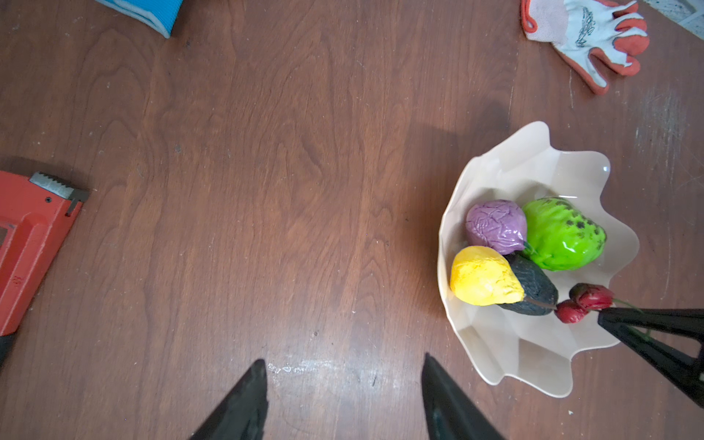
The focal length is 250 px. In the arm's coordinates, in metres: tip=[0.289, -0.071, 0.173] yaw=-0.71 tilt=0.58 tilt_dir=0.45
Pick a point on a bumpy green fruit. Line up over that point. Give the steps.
Bumpy green fruit: pixel (565, 240)
Going straight down, the gripper lands at: (306, 287)
Offset right in the picture ≈ 0.244 m
Offset up in the picture ≈ 0.044 m
Picture right, in the arm's axes = (cos(yaw), sin(yaw)) = (cos(-0.71), sin(-0.71)) = (0.758, -0.652)
Picture up, in the arm's axes = (-sin(yaw), cos(yaw)) = (0.652, 0.758)
Move = offset right × picture right + offset up × picture up = 0.244 × (0.758, -0.652) + 0.044 × (0.652, 0.758) = (0.214, -0.126) m
New position = tip + move = (0.289, -0.071) + (0.214, -0.126) = (0.503, -0.197) m
Length of the move = √(0.214² + (-0.126)²) = 0.248 m
Lined up before moving (within 0.02 m)? 0.248 ≥ 0.02, so no
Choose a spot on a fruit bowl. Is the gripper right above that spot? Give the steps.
Fruit bowl: pixel (524, 347)
Going straight down, the gripper lands at: (306, 287)
Offset right in the picture ≈ 0.236 m
Offset up in the picture ≈ -0.066 m
Picture right, in the arm's axes = (cos(yaw), sin(yaw)) = (cos(-0.71), sin(-0.71)) = (0.758, -0.652)
Picture up, in the arm's axes = (-sin(yaw), cos(yaw)) = (0.652, 0.758)
Move = offset right × picture right + offset up × picture up = 0.236 × (0.758, -0.652) + (-0.066) × (0.652, 0.758) = (0.136, -0.204) m
New position = tip + move = (0.289, -0.071) + (0.136, -0.204) = (0.425, -0.275) m
Length of the move = √(0.136² + (-0.204)²) = 0.245 m
Lined up (within 0.02 m)? 0.245 ≥ 0.02, so no
